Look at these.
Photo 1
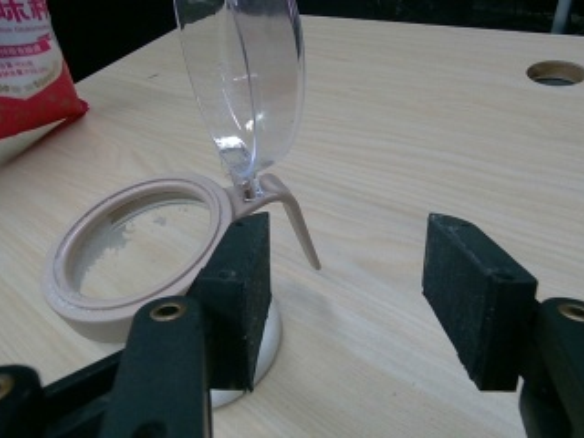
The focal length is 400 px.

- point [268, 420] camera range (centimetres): 19.1
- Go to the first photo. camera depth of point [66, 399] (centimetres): 6.3
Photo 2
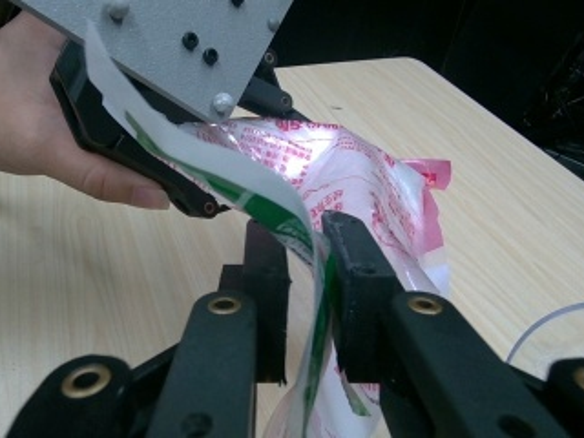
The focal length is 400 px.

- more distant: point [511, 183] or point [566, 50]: point [566, 50]
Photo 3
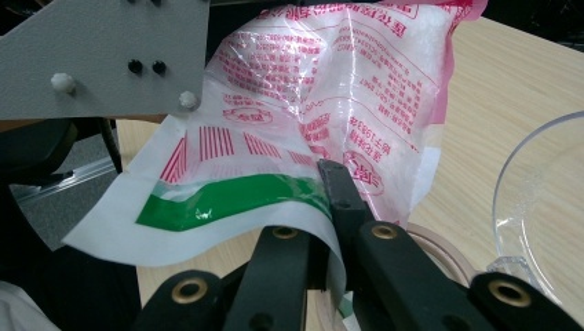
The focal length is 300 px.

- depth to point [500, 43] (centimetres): 43.6
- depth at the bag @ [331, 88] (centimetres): 14.8
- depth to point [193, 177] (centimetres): 8.9
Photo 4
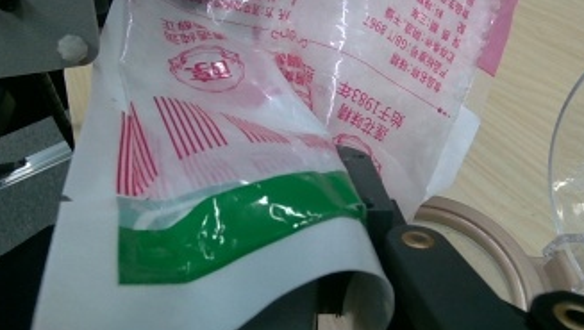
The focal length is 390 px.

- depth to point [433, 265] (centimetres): 6.9
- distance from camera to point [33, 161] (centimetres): 134.0
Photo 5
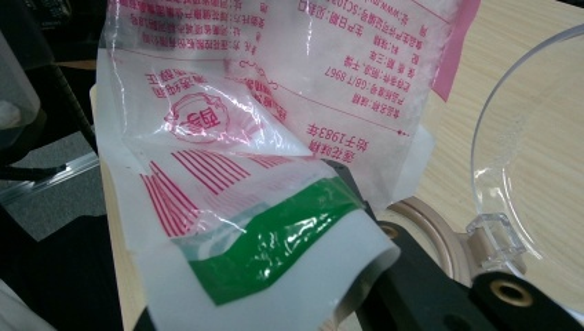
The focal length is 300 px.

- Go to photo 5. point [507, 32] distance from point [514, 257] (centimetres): 30.1
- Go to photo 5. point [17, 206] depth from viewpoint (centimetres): 119.5
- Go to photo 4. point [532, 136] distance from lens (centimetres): 27.4
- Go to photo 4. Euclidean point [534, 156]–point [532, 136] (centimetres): 1.9
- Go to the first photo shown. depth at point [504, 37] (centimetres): 41.3
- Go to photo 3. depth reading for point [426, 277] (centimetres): 5.8
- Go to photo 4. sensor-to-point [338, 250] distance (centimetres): 6.9
